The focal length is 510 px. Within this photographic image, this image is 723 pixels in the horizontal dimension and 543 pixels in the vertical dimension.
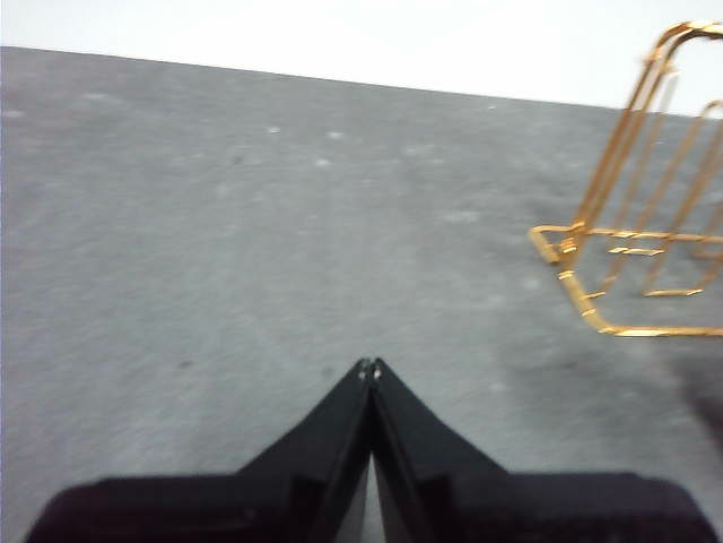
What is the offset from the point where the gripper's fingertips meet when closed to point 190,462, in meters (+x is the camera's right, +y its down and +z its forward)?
(-0.078, 0.056, 0.092)

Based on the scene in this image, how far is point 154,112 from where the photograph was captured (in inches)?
20.51

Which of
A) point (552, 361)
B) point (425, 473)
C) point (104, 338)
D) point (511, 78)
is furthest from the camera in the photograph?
point (511, 78)

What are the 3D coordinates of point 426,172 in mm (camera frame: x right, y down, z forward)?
(55, -97, 500)

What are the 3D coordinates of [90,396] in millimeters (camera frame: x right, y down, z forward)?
(-132, 59, 245)

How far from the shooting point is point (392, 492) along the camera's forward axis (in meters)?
0.09

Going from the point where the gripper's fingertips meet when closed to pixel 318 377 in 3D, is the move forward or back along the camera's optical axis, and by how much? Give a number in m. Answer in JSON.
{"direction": "forward", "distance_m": 0.140}

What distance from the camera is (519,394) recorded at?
0.929 feet

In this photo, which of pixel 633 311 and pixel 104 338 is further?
pixel 633 311

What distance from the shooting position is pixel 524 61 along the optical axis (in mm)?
720

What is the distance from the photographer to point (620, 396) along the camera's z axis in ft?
0.96

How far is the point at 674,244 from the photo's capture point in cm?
44.6

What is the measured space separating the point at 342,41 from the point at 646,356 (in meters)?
0.54

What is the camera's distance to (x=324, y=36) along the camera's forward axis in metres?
0.67

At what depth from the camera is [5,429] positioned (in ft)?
0.74

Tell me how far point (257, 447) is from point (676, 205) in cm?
47.3

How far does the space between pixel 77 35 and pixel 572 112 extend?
0.65 m

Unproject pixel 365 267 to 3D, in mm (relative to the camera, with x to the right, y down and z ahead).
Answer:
(-3, -3, 358)

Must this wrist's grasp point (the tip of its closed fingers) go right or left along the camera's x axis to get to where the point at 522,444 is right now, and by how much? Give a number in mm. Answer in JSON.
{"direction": "right", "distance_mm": 76}

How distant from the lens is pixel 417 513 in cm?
7.5

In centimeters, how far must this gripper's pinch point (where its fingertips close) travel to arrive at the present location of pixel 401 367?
15.7

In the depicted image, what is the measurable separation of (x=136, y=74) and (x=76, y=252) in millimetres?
365

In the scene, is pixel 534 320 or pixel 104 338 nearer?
pixel 104 338

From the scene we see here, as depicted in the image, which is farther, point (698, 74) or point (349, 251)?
point (698, 74)

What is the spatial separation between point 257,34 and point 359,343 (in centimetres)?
51.1

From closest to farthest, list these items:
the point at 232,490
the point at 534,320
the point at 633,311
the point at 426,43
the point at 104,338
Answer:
the point at 232,490
the point at 104,338
the point at 534,320
the point at 633,311
the point at 426,43

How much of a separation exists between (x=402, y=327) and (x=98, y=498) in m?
0.26
